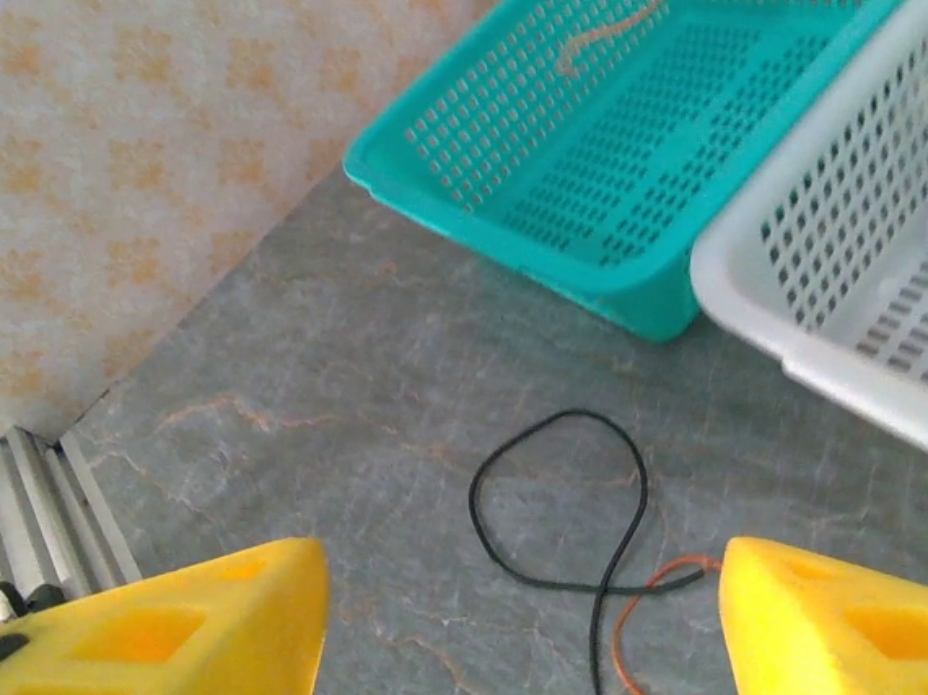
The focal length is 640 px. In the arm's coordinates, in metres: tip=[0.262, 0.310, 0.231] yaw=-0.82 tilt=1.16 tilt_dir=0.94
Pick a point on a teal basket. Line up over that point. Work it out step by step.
Teal basket: at (586, 178)
Where the gripper would land: below the image
Offset right in the image ≈ -0.036 m
Offset up in the image ≈ 0.343 m
Image right, in the arm's axes = (cos(yaw), sin(yaw)) = (cos(-0.82), sin(-0.82)) = (0.682, -0.731)
Image up, in the arm's axes = (-sin(yaw), cos(yaw)) = (0.731, 0.682)
Move = offset right × image right + offset up × image up = -0.036 × (0.682, -0.731) + 0.343 × (0.731, 0.682) = (0.226, 0.260) m
Target = tip + move = (0.262, 0.310) + (0.226, 0.260) = (0.488, 0.570) m
Distance to move = √(0.226² + 0.260²) = 0.344 m
Already lined up (within 0.02 m)? 0.344 ≥ 0.02, so no
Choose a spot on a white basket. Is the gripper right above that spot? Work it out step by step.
White basket: at (814, 267)
Where the gripper would land: below the image
Offset right in the image ≈ 0.079 m
Offset up in the image ≈ 0.177 m
Image right, in the arm's axes = (cos(yaw), sin(yaw)) = (cos(-0.82), sin(-0.82)) = (0.682, -0.731)
Image up, in the arm's axes = (-sin(yaw), cos(yaw)) = (0.731, 0.682)
Move = offset right × image right + offset up × image up = 0.079 × (0.682, -0.731) + 0.177 × (0.731, 0.682) = (0.183, 0.063) m
Target = tip + move = (0.262, 0.310) + (0.183, 0.063) = (0.445, 0.373) m
Distance to move = √(0.183² + 0.063²) = 0.194 m
Lined up (within 0.02 m)? 0.194 ≥ 0.02, so no
